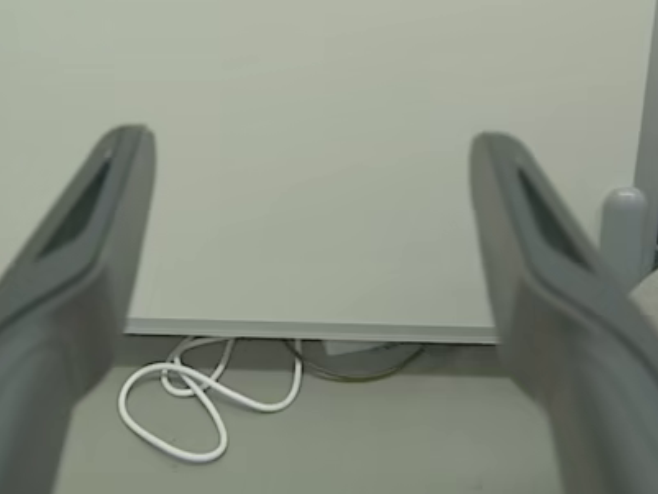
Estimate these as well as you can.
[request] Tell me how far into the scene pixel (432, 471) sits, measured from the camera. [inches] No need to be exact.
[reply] Approx. 32 in
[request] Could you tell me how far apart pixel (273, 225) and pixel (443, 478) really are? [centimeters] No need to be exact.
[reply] Approx. 29 cm
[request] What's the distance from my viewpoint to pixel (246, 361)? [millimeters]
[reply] Approx. 944 mm
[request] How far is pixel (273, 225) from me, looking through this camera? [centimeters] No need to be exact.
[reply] Approx. 81 cm
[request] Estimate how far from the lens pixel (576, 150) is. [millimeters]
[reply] Approx. 745 mm
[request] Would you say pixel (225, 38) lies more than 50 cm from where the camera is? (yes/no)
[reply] Yes
